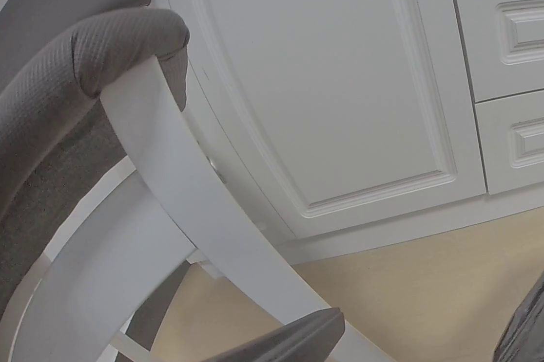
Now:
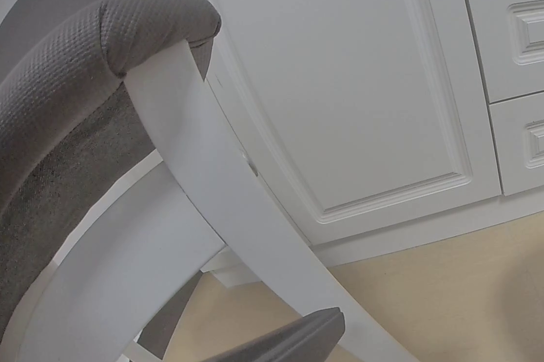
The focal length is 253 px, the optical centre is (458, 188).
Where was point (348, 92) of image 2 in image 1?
[333, 88]
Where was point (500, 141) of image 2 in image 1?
[485, 141]
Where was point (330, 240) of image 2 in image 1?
[315, 234]
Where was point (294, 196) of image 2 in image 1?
[280, 190]
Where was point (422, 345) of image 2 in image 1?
[403, 341]
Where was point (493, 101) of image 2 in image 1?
[478, 100]
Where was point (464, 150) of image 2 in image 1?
[449, 149]
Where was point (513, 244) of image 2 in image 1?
[497, 243]
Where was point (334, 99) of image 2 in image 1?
[319, 95]
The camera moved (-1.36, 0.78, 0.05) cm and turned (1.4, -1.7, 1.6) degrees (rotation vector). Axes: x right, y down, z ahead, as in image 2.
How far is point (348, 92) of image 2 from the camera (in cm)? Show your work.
In image 1: (333, 88)
Lens distortion: too large to triangulate
Depth: about 32.7 cm
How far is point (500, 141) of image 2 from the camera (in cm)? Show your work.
In image 1: (485, 141)
Lens distortion: small
Without the rotation = (485, 141) rotated by (-1.4, 1.7, -1.6) degrees = (491, 146)
Shift in x = 491 - 500 = -9 px, too small to triangulate
Depth: about 40.9 cm
